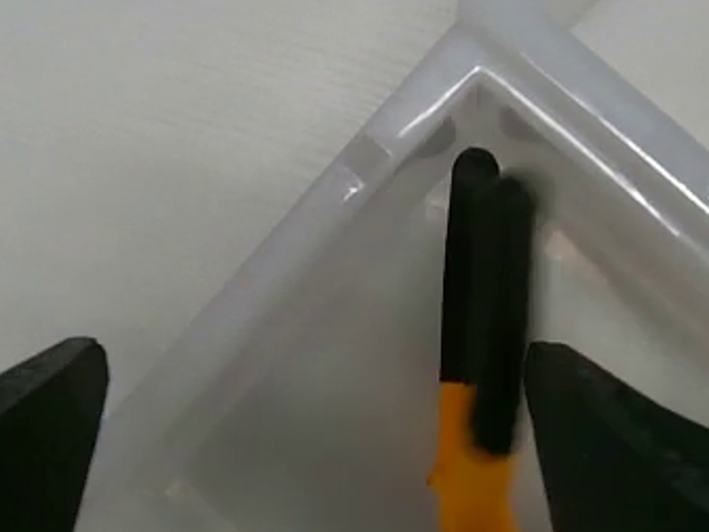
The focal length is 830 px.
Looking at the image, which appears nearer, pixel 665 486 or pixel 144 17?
pixel 665 486

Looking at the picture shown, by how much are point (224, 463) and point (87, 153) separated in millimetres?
100

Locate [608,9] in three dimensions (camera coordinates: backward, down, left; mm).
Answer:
(-218, -67, -67)

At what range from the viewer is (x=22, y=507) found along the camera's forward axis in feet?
0.377

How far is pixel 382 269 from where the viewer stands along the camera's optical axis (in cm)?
22.9

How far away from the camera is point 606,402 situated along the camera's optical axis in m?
0.112

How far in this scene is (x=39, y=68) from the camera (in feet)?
0.810

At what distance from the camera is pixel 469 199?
173mm

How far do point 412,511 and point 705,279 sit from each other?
117mm

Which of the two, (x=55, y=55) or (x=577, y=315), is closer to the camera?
(x=577, y=315)

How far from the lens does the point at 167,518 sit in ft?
0.787

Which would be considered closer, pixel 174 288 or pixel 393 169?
pixel 393 169

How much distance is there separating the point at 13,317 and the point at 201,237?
0.212ft

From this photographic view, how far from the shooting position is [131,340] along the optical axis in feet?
0.800

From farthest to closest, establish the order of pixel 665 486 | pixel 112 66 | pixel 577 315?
1. pixel 112 66
2. pixel 577 315
3. pixel 665 486

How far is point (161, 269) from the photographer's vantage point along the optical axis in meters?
0.242

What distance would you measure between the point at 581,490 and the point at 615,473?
17mm

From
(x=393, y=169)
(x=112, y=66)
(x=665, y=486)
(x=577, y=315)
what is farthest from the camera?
(x=112, y=66)

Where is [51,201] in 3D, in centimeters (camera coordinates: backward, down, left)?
(-24.7, -1.9, 9.1)

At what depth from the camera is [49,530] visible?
125 millimetres

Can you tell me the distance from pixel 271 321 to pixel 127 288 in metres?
0.098

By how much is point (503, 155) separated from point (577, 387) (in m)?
0.061

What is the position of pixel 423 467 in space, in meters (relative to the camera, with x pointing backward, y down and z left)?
(-0.230, 0.056, -0.019)
